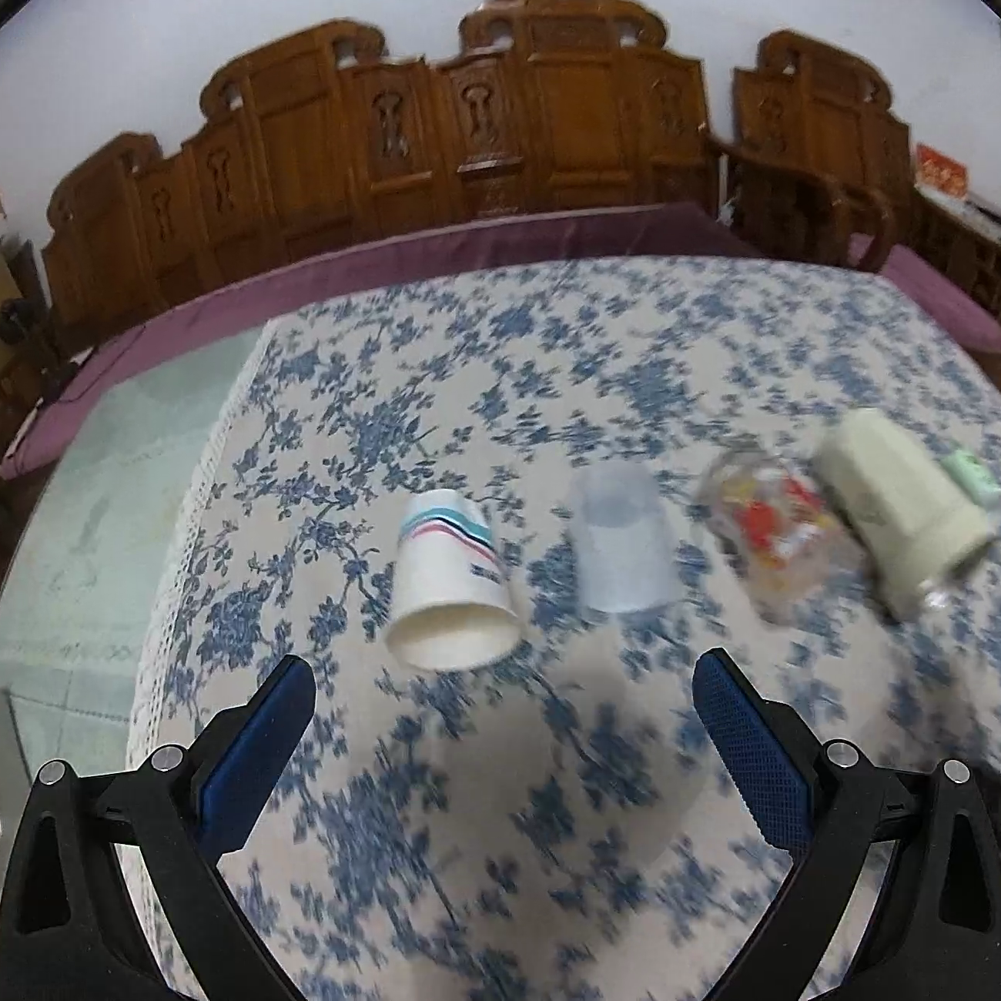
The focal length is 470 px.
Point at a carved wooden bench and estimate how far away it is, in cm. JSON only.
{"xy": [507, 139], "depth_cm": 89.4}
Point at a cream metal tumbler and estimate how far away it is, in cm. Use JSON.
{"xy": [898, 501], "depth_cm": 21.6}
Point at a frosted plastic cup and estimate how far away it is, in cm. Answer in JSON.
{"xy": [620, 541], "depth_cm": 24.4}
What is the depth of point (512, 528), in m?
0.317
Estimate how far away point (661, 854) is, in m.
0.188
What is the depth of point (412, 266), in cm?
87.6
